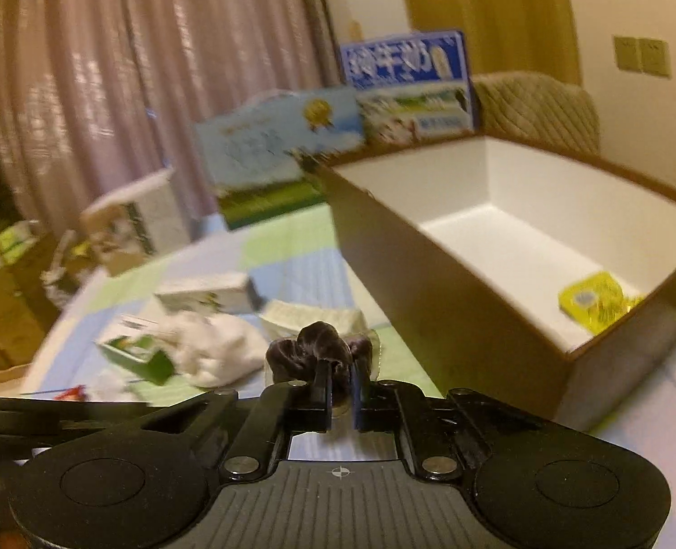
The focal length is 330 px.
i need the depth for the scrunchie at (x=316, y=346) 13.7 centimeters
what is distance between the scrunchie at (x=316, y=346) and the spot at pixel (x=66, y=350) 45.0 centimeters
In this picture, how far from the camera is the spot at pixel (x=68, y=342)? 37.8 centimeters
When you look at this picture and think about how far things are from the camera, which would you say is nearer, the spot at pixel (x=376, y=205) or the spot at pixel (x=93, y=95)? the spot at pixel (x=376, y=205)
Where along the depth axis is the spot at pixel (x=398, y=196), counting from the camera? 41.6 centimeters
The spot at pixel (x=398, y=196) to the spot at pixel (x=503, y=221), how far? 15.0 centimeters
If you measured from the camera, would the spot at pixel (x=503, y=221) or the spot at pixel (x=228, y=280) be closer? the spot at pixel (x=228, y=280)
Let me know the depth of the spot at pixel (x=66, y=350). 36.1 centimeters
